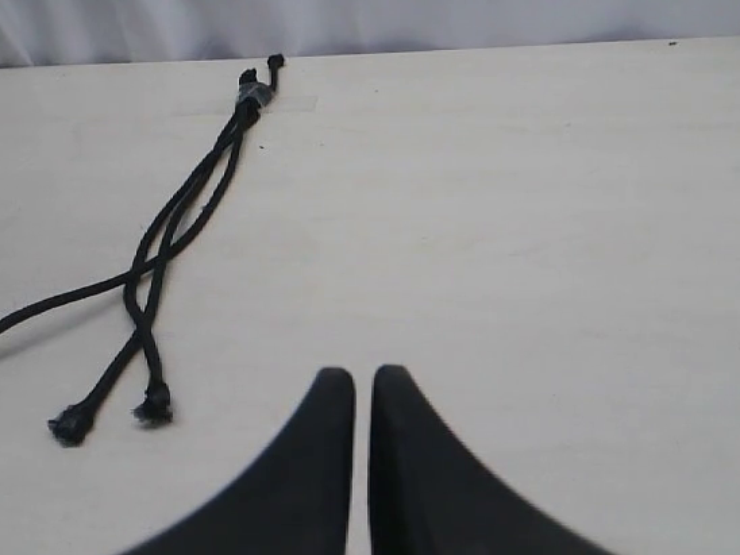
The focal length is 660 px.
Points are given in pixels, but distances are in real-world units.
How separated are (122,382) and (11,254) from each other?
6.79 inches

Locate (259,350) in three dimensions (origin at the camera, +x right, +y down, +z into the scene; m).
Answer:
(-0.062, 0.041, 0.374)

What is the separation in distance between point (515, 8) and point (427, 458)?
0.641 m

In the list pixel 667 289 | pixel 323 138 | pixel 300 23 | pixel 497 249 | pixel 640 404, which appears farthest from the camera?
pixel 300 23

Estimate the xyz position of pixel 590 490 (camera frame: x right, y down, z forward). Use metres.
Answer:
(0.094, 0.091, 0.293)

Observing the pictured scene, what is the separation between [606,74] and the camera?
59.4 centimetres

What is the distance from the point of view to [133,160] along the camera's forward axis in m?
0.556

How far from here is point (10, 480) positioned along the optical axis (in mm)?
322

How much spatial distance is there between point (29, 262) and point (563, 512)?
1.238 ft

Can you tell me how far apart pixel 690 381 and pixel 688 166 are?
0.200m

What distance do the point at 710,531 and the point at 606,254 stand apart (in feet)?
0.578

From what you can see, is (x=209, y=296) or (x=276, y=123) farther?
(x=276, y=123)

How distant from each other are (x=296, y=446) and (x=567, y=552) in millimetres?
36

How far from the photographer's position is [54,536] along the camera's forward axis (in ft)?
0.976

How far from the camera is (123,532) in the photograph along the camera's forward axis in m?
0.297

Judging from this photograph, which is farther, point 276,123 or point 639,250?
point 276,123

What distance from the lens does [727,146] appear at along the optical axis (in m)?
0.487

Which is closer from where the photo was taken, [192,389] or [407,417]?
[407,417]

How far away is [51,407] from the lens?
356 millimetres

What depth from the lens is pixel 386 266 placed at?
16.52 inches

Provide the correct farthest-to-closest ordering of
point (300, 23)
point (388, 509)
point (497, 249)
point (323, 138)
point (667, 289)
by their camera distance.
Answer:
point (300, 23) → point (323, 138) → point (497, 249) → point (667, 289) → point (388, 509)

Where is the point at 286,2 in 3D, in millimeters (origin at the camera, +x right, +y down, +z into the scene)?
(-85, -280, 671)

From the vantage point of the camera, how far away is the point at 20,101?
678 mm
